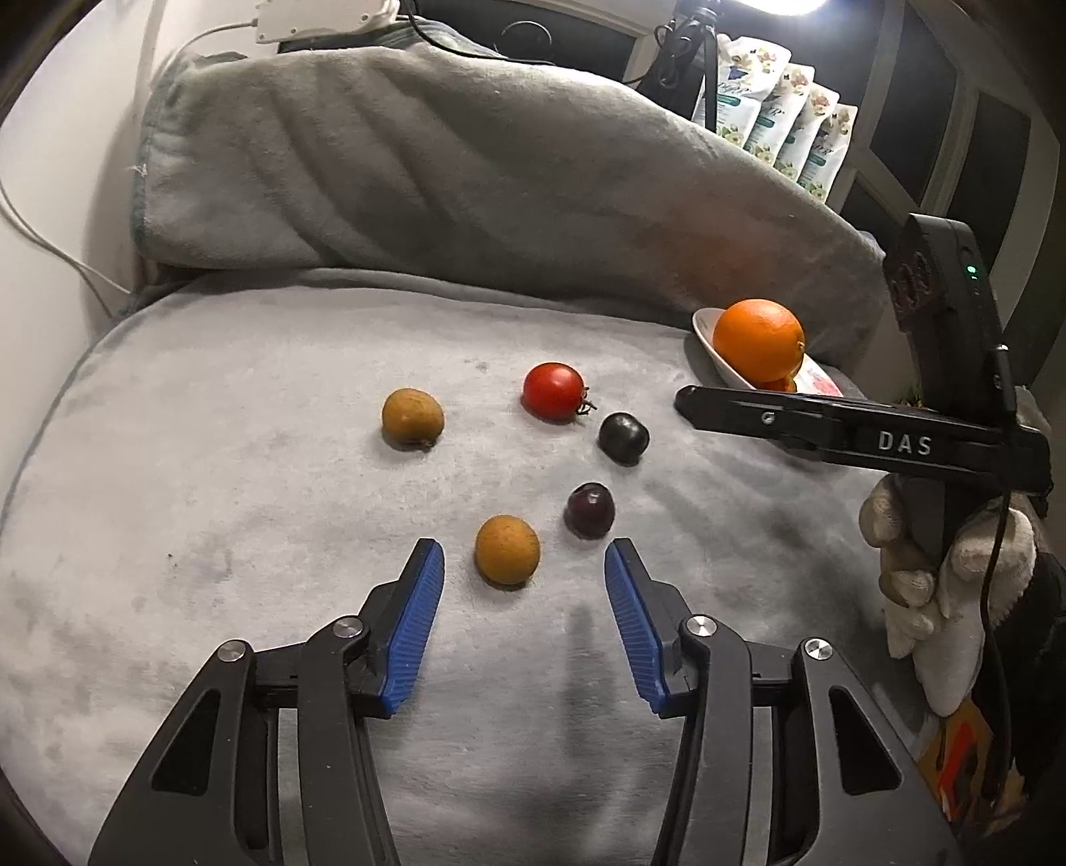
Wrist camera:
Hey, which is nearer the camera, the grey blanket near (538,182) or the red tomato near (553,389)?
the red tomato
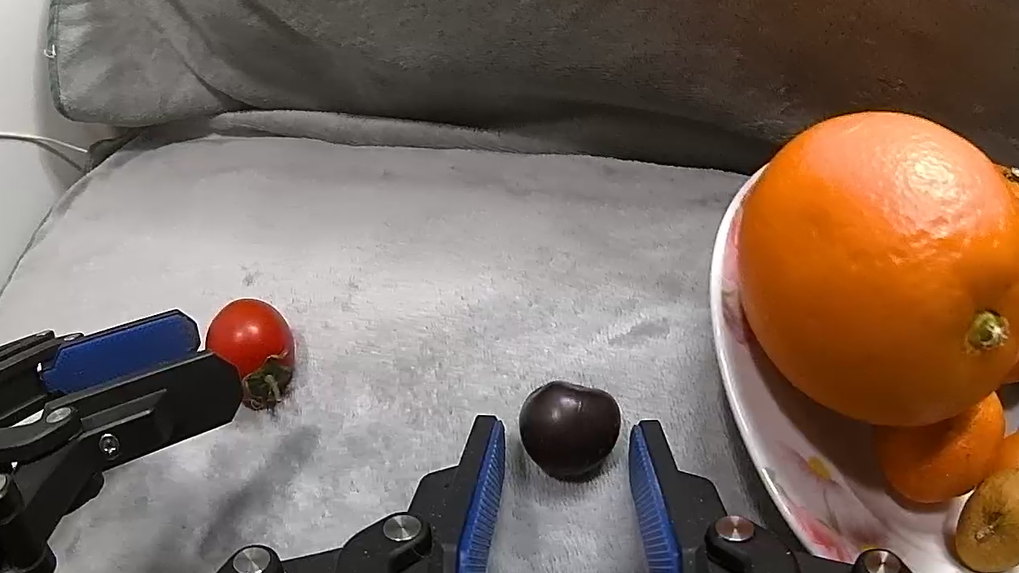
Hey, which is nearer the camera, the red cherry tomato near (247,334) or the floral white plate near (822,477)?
the floral white plate
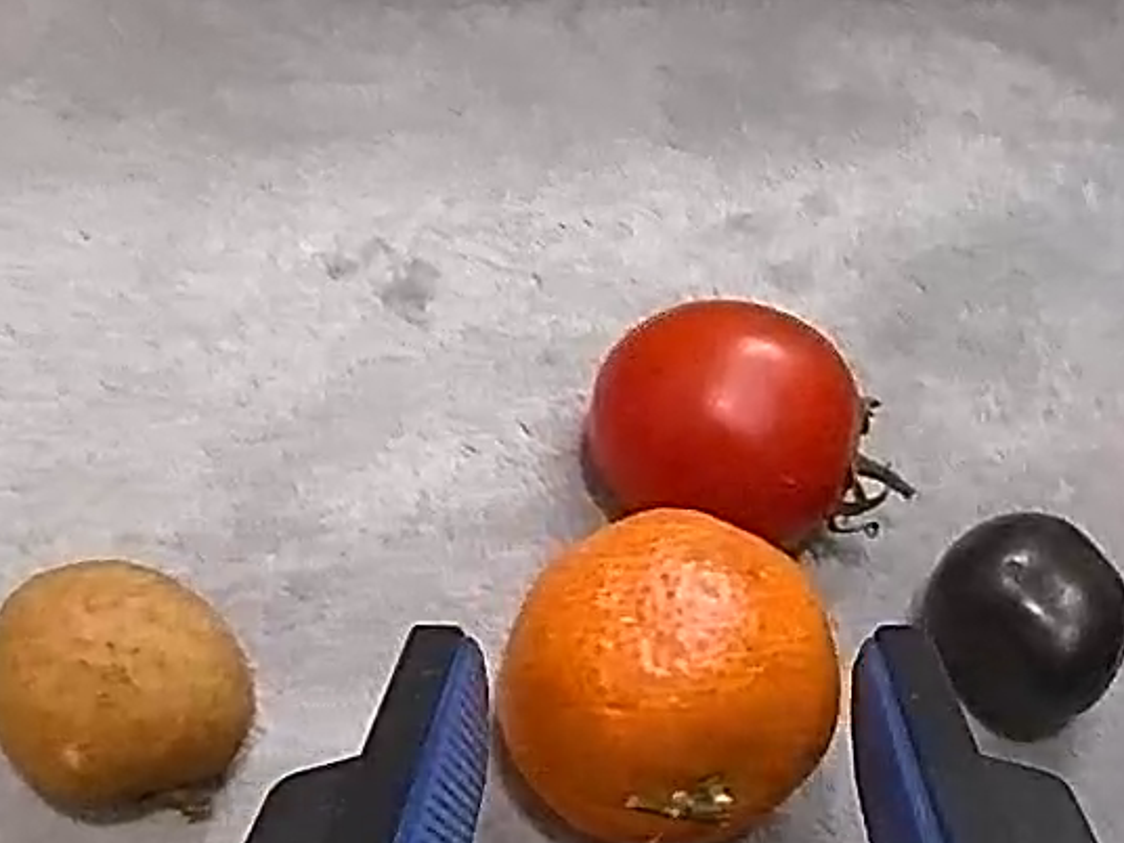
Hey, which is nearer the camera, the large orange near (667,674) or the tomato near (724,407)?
the large orange
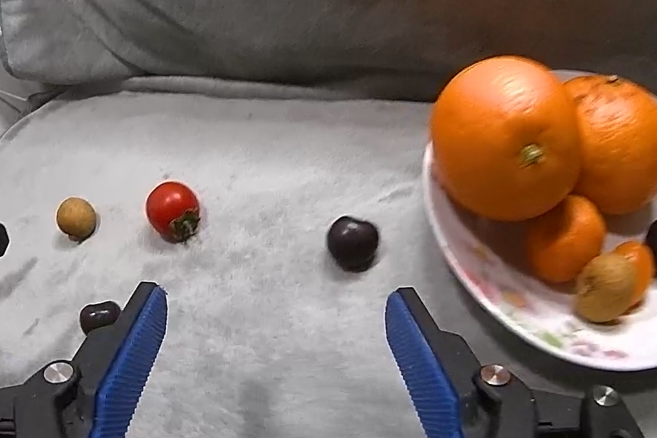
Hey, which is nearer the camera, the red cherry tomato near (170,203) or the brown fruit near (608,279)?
the brown fruit
